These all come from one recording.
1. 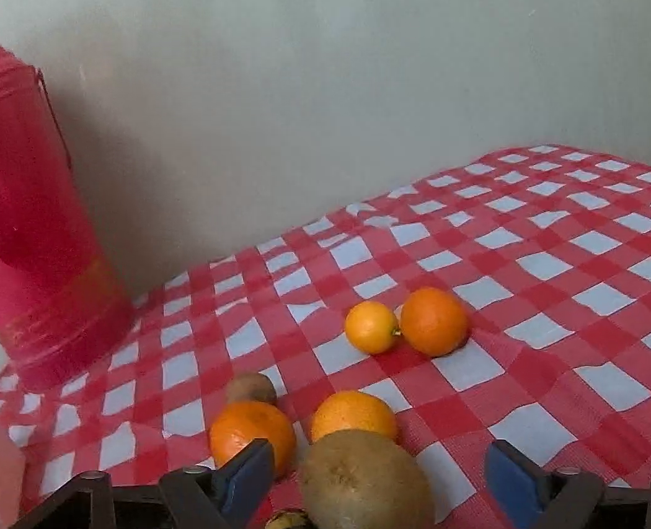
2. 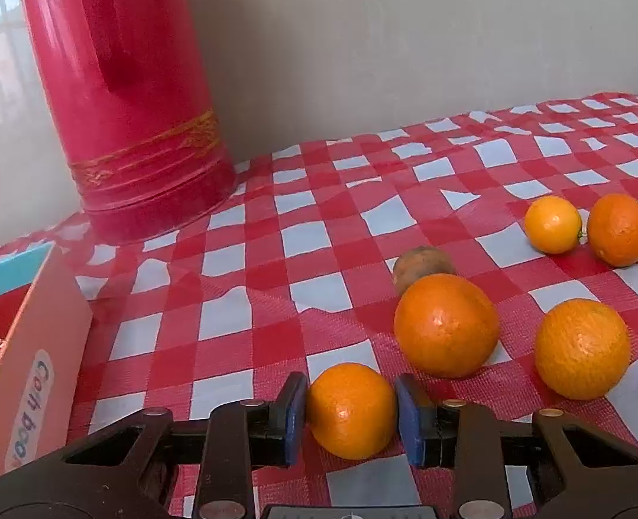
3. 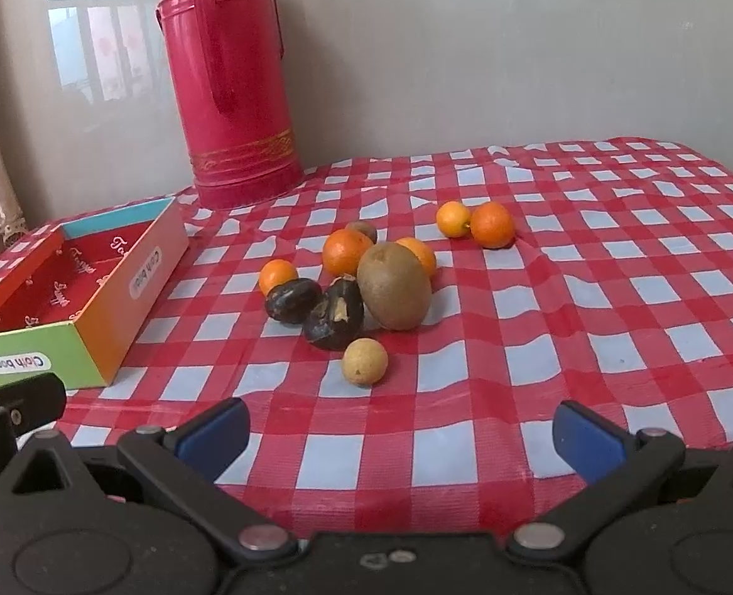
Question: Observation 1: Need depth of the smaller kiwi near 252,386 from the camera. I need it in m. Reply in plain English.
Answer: From the lens, the smaller kiwi near 252,386 is about 0.241 m away.

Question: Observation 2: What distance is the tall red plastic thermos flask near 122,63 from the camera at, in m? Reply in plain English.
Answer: The tall red plastic thermos flask near 122,63 appears at a camera distance of 0.271 m.

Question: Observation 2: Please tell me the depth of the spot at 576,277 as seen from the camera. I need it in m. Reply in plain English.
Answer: The spot at 576,277 sits 0.198 m from the camera.

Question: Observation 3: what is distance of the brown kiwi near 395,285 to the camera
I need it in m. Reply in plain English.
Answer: The distance between the lens and the brown kiwi near 395,285 is 0.274 m.

